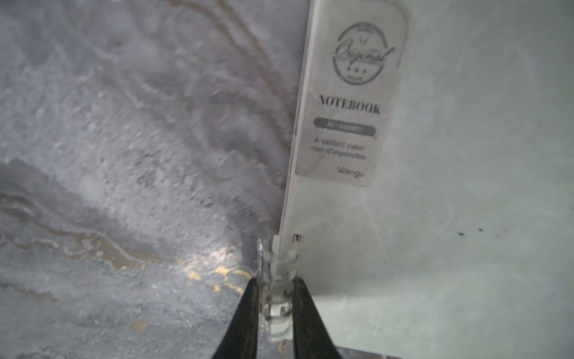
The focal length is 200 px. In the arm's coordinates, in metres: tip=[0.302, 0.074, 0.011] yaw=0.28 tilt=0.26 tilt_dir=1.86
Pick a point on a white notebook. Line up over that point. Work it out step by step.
White notebook: pixel (435, 186)
Spot straight below the gripper: (279, 290)
Gap right in the image ≈ 0.064 m
Gap up in the image ≈ 0.048 m
Image right, in the arm's axes = (cos(yaw), sin(yaw)) = (cos(0.28), sin(0.28)) = (0.961, 0.276)
Image up, in the arm's axes = (-sin(yaw), cos(yaw)) = (-0.276, 0.961)
Move = gap right * image right + gap up * image up = 0.064 * (0.961, 0.276) + 0.048 * (-0.276, 0.961) = (0.048, 0.064) m
Target = tip + move = (0.302, 0.074) + (0.048, 0.064) = (0.350, 0.138) m
Distance to move = sqrt(0.048^2 + 0.064^2) = 0.080 m
Already lined up (within 0.02 m)? 0.080 >= 0.02, so no
